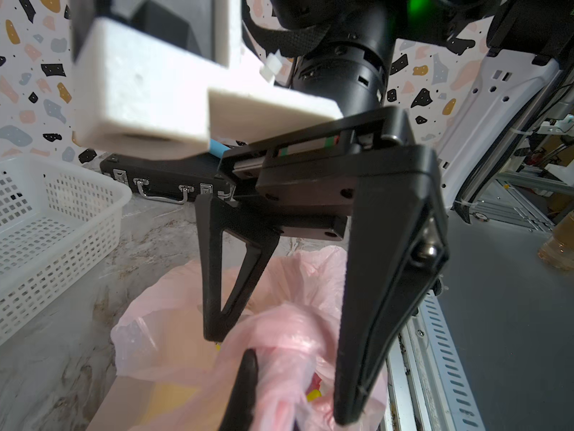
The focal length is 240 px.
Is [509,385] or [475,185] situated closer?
[509,385]

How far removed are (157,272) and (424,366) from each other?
0.437 meters

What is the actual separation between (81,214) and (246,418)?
1.695 ft

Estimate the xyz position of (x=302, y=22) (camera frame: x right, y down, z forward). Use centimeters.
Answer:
(0.7, -9.0, 12.6)

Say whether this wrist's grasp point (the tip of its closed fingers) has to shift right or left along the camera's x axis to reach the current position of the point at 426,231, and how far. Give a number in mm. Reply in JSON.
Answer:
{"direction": "right", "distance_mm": 54}

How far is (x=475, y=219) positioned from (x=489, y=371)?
462 millimetres

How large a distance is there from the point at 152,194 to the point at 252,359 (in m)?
0.544

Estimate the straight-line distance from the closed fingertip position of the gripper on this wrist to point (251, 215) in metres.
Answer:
0.085

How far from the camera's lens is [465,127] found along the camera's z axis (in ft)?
1.195

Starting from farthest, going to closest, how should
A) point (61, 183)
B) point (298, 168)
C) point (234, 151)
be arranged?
point (61, 183) → point (234, 151) → point (298, 168)

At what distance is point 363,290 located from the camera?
0.081 m

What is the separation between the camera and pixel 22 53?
432mm

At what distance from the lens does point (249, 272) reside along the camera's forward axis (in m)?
0.157

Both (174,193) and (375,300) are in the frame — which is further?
(174,193)

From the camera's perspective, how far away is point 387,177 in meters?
0.081

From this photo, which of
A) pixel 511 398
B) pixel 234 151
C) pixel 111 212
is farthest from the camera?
pixel 511 398

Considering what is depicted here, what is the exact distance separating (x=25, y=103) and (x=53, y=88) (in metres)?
0.074

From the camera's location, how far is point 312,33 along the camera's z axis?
126 mm

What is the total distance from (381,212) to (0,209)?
0.607m

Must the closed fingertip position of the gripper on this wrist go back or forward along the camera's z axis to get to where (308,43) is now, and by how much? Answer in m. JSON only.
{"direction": "forward", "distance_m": 0.035}

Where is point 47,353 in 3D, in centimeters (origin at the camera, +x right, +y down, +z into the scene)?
(-30.2, 16.2, 26.5)

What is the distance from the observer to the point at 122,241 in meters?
0.422

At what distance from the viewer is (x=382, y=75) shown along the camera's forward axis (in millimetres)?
141

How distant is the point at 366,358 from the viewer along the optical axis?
8.1 cm

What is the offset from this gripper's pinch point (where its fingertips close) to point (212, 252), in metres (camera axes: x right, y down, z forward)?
(-0.032, -0.034, 0.039)

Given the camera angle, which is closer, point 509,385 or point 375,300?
point 375,300

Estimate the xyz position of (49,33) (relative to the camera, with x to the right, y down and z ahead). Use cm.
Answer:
(-50.7, -36.3, 47.3)
